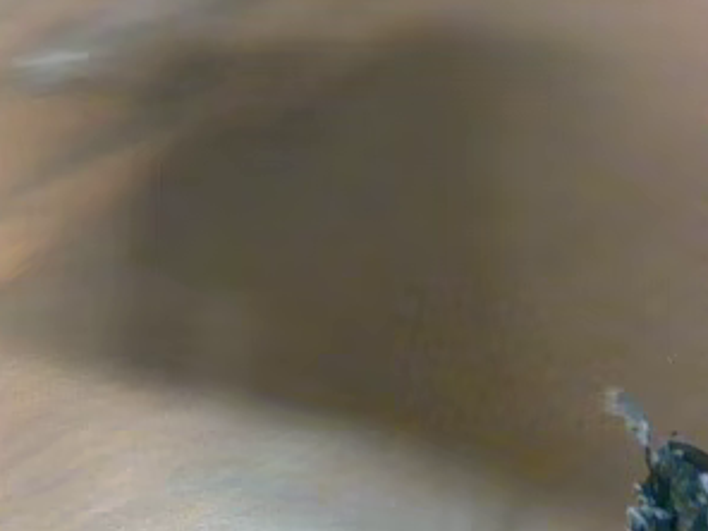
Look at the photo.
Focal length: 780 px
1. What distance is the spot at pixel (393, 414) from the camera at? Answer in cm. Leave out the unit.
17.3
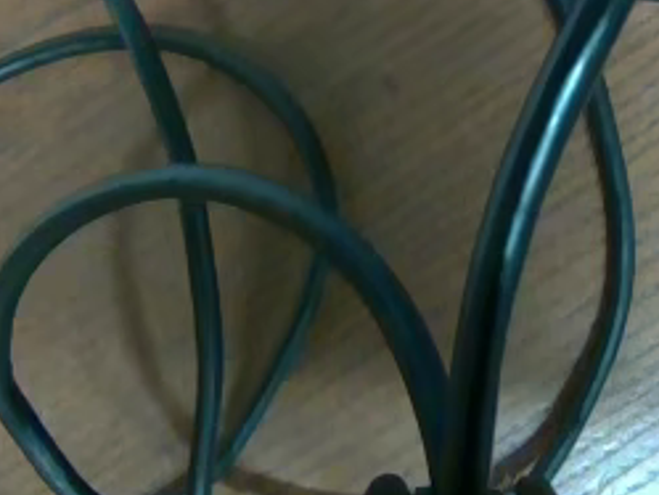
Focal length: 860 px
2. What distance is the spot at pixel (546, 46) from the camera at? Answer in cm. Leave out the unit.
17.3
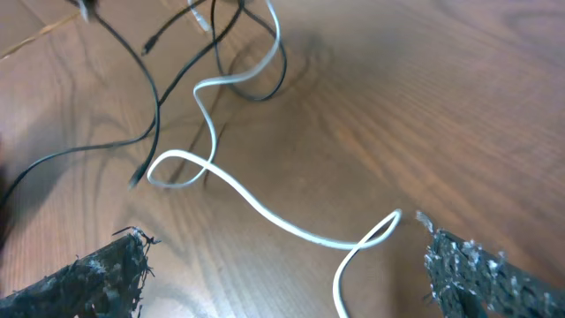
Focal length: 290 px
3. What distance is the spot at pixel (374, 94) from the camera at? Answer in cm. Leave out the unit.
30.9
